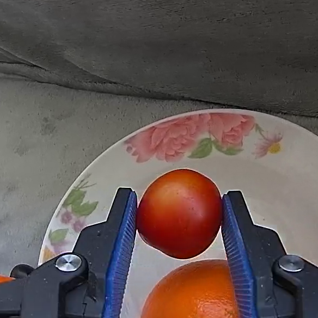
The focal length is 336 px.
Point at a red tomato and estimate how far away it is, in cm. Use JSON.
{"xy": [179, 210], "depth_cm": 11.1}
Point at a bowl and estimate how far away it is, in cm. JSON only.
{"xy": [309, 152], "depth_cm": 16.4}
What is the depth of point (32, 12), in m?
0.224
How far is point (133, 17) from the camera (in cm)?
18.5
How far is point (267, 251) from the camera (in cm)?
8.5
